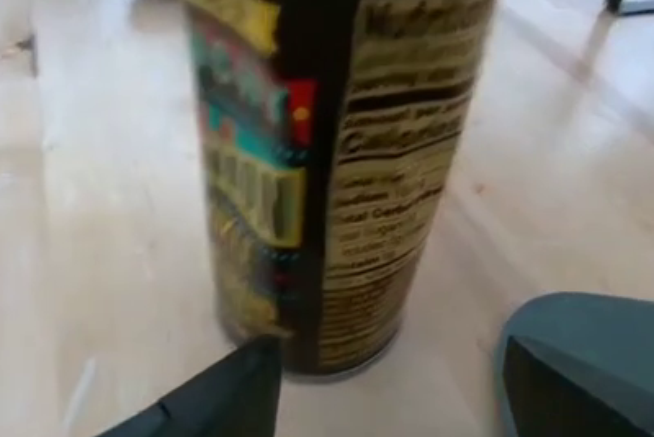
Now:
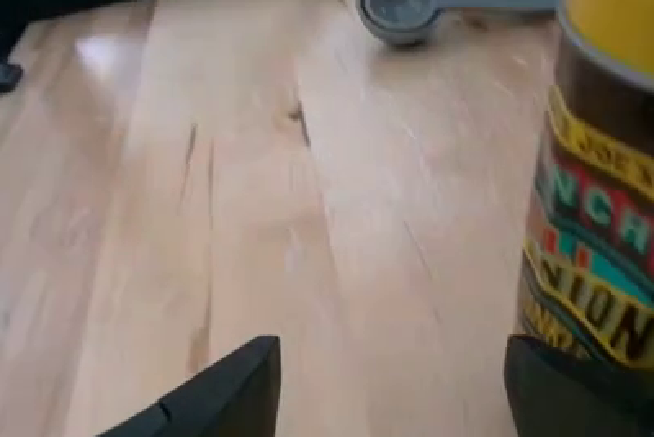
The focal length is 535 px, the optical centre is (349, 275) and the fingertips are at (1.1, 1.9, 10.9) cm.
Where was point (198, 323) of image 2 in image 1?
out of view
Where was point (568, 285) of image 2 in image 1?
[225, 168]
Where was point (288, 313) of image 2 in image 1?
out of view
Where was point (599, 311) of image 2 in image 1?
[248, 192]
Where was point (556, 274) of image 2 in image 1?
[215, 158]
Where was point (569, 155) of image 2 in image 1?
[196, 10]
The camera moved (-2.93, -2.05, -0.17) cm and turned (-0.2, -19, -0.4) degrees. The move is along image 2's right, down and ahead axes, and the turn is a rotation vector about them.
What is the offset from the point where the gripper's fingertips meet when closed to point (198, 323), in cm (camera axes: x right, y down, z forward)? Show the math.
Match in image 1: out of view, so can't triangulate
Depth ≈ 17.3 cm
Right of the camera = (x - centre x) · depth / focal length = (198 - 349) · 17.3 / 535 = -4.9 cm
Down from the camera = (y - centre y) · depth / focal length = (323 - 275) · 17.3 / 535 = 1.6 cm
From the fingertips = (right, down, depth) - fingertips = (-4.9, 1.6, 17.3) - (1.1, 1.9, 10.9) = (-6.0, -0.3, 6.4) cm
Would the fingertips close on that exact spot? no
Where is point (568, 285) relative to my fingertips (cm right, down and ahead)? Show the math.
Match in image 1: (225, 168)
Lens distortion: small
With the camera's turn undone = (225, 168) rotated by (0.2, 19, 0.4) degrees = (405, 168)
Disparity in x = 405 - 568 = -163 px
Pixels from centre = 405 - 349 = 56 px
Depth = (focal length · move right - pixels from centre · move ahead) / disparity = (535 · (-2.93) - 56 · (-0.17)) / (-163) = (-1567.55 - (-9.52)) / (-163) = -1558.03 / (-163) = 9.6 cm
Right of the camera = (x - centre x) · depth / focal length = (568 - 349) · 9.6 / 535 = 3.9 cm
Down from the camera = (y - centre y) · depth / focal length = (285 - 275) · 9.6 / 535 = 0.2 cm
From the fingertips = (right, down, depth) - fingertips = (3.9, 0.2, 9.6) - (1.1, 1.9, 10.9) = (2.8, -1.7, -1.3) cm
Would the fingertips close on that exact spot? no
